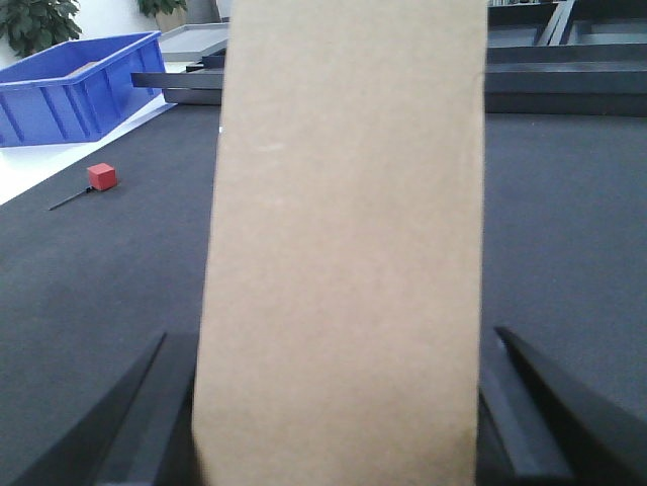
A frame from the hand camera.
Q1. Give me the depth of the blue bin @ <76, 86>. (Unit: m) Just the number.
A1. 1.179

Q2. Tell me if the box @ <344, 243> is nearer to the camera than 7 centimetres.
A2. No.

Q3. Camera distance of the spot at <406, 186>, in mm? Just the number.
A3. 86

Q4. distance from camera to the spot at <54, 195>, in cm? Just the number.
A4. 93.8

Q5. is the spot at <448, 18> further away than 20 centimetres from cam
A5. No.

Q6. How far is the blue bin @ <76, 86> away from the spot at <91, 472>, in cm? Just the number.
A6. 128.7

